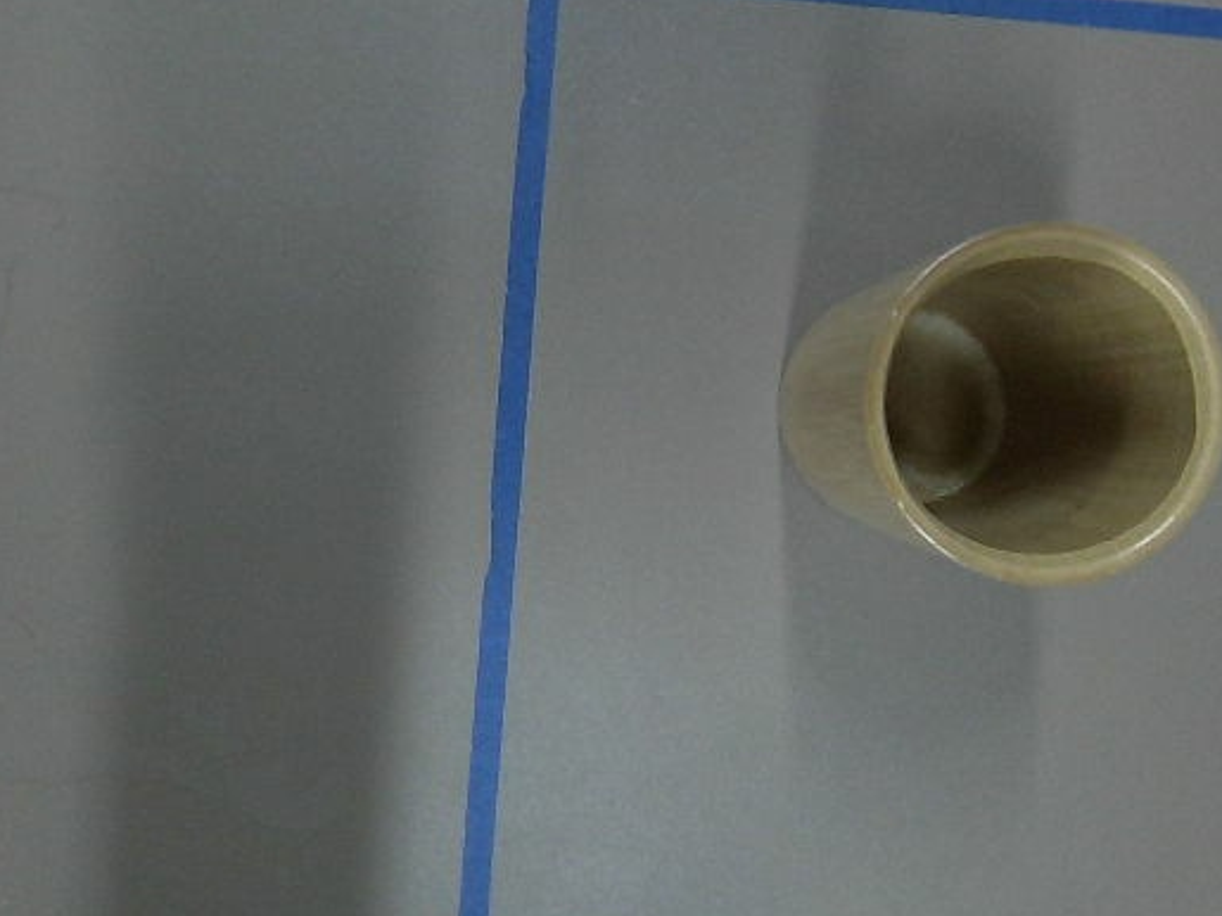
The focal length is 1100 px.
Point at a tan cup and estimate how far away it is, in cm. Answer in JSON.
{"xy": [1009, 406], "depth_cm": 36.1}
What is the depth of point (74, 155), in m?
0.360
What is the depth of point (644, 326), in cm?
36.8
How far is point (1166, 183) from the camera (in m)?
0.371
